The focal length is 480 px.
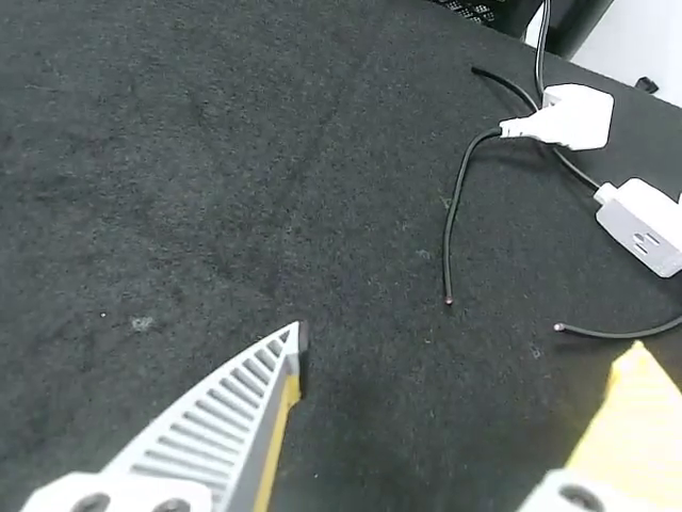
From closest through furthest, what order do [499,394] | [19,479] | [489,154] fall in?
1. [19,479]
2. [499,394]
3. [489,154]

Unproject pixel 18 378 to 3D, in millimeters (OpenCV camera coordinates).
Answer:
(-102, 42, 160)

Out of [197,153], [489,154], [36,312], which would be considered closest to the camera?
[36,312]

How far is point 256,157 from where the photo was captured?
0.236 m

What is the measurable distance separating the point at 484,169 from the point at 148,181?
0.578ft

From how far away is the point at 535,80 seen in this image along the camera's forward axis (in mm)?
333

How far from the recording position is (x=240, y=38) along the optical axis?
0.282 metres

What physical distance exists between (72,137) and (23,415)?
0.121 m

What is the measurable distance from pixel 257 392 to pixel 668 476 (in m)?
0.074

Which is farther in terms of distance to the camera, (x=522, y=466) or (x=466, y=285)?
(x=466, y=285)

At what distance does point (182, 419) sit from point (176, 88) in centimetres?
19.9

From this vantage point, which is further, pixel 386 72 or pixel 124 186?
pixel 386 72

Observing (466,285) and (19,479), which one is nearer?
(19,479)

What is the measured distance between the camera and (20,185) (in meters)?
0.198

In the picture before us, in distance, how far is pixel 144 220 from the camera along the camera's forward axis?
0.665ft

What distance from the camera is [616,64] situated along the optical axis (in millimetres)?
1386

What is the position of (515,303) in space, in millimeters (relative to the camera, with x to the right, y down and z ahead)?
(86, 25, 226)

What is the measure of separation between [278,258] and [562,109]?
0.593 feet

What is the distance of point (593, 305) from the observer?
236mm

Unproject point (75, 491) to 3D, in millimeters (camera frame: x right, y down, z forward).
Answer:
(-38, 36, 72)

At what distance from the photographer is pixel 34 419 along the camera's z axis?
0.506 ft

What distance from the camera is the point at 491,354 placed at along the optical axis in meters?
0.208

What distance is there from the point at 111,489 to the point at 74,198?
157 mm
